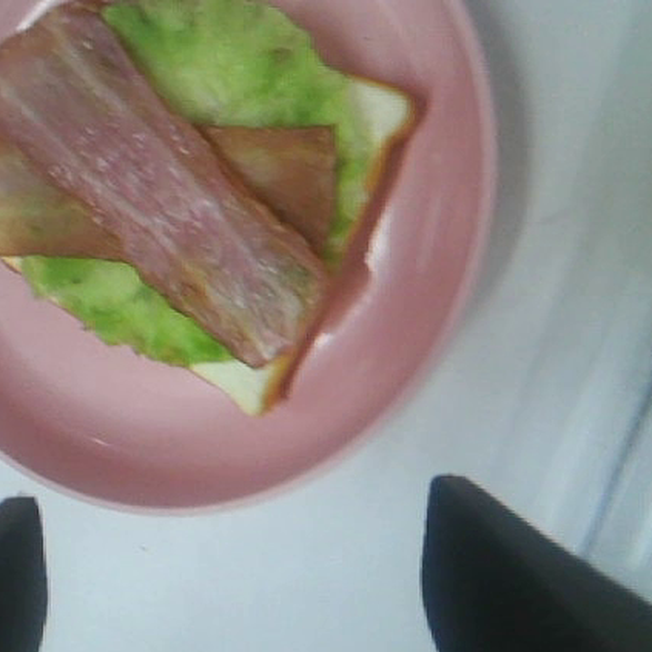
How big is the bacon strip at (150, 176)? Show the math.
Real size: about 13.0 cm
Edges: (12, 38), (305, 331)
Size in the image = sqrt((305 - 12)^2 + (331 - 38)^2) = 414 px
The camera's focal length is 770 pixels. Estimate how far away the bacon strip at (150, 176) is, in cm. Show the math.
Depth = focal length * real size / size in the image = 770 * 13.0 / 414 = 24.2 cm
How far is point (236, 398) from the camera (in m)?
0.25
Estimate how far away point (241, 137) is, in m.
0.23
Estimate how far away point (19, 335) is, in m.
0.29
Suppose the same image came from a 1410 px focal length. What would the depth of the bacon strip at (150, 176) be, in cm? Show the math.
Depth = focal length * real size / size in the image = 1410 * 13.0 / 414 = 44.3 cm
